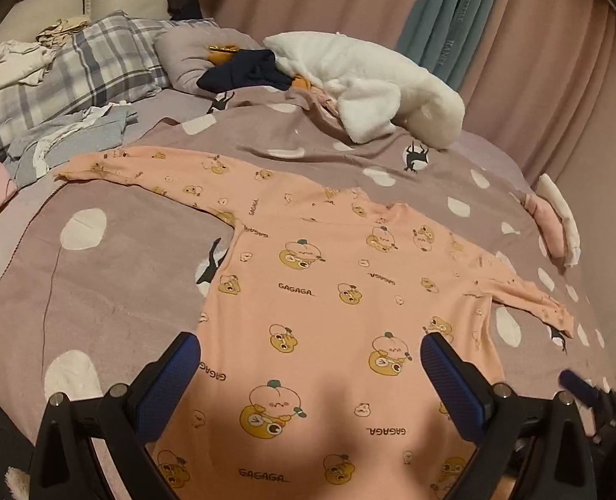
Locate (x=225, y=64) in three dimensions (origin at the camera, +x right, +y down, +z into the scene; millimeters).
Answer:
(-223, -501, 549)

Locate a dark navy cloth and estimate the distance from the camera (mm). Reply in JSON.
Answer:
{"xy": [249, 68], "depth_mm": 534}

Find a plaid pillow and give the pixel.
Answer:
(78, 75)

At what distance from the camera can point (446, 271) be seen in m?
0.315

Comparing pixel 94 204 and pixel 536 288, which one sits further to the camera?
pixel 536 288

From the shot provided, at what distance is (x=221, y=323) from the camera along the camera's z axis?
0.188 meters

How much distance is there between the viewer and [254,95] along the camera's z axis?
0.505 meters

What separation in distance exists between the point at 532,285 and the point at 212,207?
54.3cm

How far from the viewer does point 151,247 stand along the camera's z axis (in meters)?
0.223

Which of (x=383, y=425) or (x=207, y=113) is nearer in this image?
(x=383, y=425)

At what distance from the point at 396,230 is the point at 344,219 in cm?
7.3

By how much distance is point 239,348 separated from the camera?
0.582 feet

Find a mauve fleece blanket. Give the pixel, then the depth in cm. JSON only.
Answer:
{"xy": [112, 280], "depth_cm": 18.4}

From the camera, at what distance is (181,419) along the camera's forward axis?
0.416 feet

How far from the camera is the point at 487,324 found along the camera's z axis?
0.835 ft

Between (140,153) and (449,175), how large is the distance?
62.3 centimetres

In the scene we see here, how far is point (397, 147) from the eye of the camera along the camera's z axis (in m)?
0.546

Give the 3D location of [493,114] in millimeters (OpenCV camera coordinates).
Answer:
(950, -719, 967)

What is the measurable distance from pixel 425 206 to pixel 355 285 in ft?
0.919
